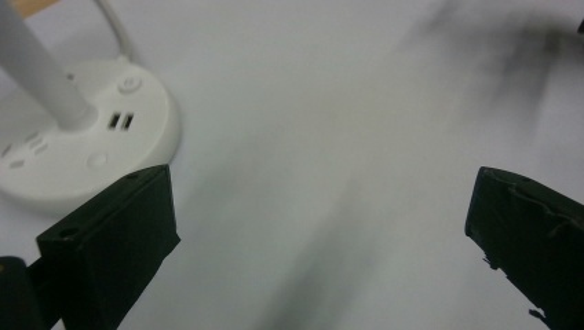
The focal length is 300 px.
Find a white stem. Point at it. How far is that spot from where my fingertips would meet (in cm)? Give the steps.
Where the fingertips would meet: at (317, 185), depth ≈ 11.4 cm
White stem: at (37, 68), depth ≈ 15.2 cm
Ahead = object depth − fingertip depth = 15.2 − 11.4 = 3.8 cm
Right of the fingertips ≈ -14.0 cm
Down from the fingertips ≈ -5.7 cm
Total distance = √(ahead² + right² + down²) = √(3.8² + (-14.0)² + (-5.7)²) = 15.6 cm
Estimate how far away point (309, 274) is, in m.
0.182
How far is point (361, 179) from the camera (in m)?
0.216
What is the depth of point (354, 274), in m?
0.183
